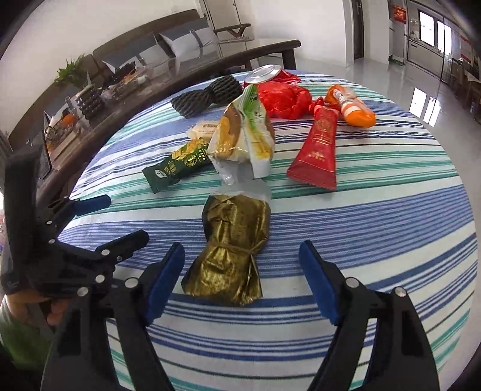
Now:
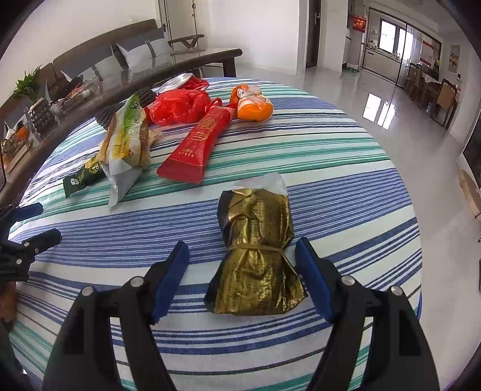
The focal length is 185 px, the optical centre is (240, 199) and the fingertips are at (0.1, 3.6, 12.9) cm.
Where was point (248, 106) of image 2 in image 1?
[357, 112]
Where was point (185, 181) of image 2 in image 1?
[319, 186]
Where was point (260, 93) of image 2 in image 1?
[355, 96]
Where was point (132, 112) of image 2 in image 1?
[252, 104]
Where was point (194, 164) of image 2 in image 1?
[327, 169]
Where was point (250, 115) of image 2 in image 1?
[359, 121]
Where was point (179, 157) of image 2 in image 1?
[310, 160]
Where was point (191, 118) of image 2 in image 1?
[295, 115]
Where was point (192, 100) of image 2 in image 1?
[295, 95]
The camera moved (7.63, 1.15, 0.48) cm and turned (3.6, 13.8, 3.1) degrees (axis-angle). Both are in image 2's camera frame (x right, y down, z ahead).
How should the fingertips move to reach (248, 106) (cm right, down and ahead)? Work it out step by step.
Match in image 1: (357, 112)
Lens distortion: too large to triangulate
Estimated depth ≈ 19.2 cm
Right of the camera ≈ 0.9 cm
Down from the camera ≈ -10.6 cm
Offset = (right, down, depth) − fingertips = (0.9, -10.6, 19.2) − (0.1, 3.6, 12.9) = (0.8, -14.2, 6.3) cm
If I closed now, would that point be between the fingertips? no
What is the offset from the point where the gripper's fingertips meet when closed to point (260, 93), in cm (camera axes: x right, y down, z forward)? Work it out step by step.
Match in image 1: (355, 96)
Lens distortion: too large to triangulate
Estimated depth ≈ 22.9 cm
Right of the camera ≈ 2.7 cm
Down from the camera ≈ -14.9 cm
Offset = (right, down, depth) − fingertips = (2.7, -14.9, 22.9) − (0.1, 3.6, 12.9) = (2.6, -18.5, 10.0) cm
If I closed now, would that point be between the fingertips? no
